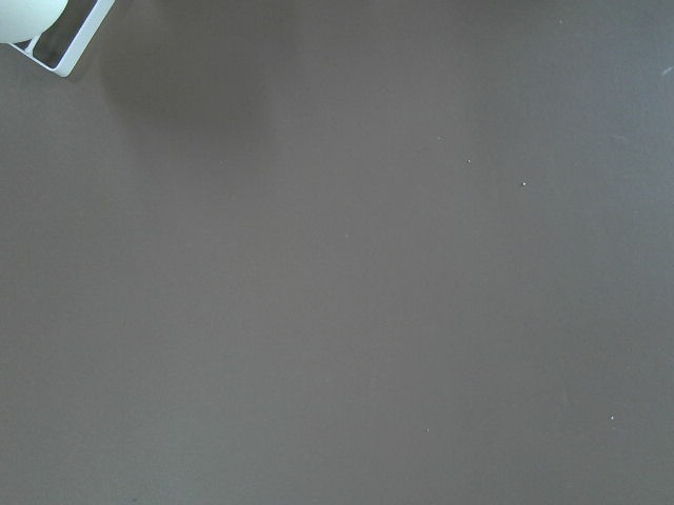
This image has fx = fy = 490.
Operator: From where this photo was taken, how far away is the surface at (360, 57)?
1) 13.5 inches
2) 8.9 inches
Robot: 1
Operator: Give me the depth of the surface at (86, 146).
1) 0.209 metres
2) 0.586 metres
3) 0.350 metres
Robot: 3
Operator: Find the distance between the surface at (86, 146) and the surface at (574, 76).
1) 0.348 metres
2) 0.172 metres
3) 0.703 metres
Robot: 1
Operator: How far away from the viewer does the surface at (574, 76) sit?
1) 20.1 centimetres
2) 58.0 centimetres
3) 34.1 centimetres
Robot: 3
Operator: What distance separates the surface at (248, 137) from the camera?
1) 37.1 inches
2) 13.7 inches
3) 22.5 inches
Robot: 2
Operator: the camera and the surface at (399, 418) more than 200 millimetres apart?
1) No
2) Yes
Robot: 2
